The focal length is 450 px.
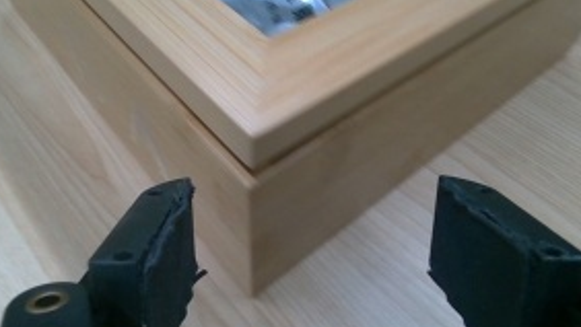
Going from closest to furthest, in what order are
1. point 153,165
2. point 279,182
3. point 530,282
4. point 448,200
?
point 530,282
point 448,200
point 279,182
point 153,165

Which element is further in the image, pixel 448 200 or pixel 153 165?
pixel 153 165

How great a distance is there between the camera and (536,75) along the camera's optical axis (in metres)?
0.242

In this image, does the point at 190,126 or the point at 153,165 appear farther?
the point at 153,165

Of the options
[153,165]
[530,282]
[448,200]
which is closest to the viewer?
[530,282]

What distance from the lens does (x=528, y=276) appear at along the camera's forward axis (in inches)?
2.76

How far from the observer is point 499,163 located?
8.31 inches

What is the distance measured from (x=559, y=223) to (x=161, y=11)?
0.179 m

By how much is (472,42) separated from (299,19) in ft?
0.185

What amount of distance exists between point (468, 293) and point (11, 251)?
0.165 meters

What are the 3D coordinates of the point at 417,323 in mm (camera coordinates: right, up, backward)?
(46, -59, -163)

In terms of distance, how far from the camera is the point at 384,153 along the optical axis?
0.514ft

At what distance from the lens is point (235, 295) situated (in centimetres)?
16.5

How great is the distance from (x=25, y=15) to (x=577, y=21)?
286 millimetres

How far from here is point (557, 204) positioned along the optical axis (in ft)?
0.654

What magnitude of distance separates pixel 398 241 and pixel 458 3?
0.307ft

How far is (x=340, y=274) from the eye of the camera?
0.567ft

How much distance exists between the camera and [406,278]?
17.3 centimetres

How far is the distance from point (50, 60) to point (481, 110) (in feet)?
0.716

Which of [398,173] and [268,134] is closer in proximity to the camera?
[268,134]

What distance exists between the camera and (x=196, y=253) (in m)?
0.173

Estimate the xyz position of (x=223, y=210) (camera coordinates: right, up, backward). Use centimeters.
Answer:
(-2.0, -1.4, -13.0)

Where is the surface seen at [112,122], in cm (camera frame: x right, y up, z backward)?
(-8.0, 1.8, -19.8)
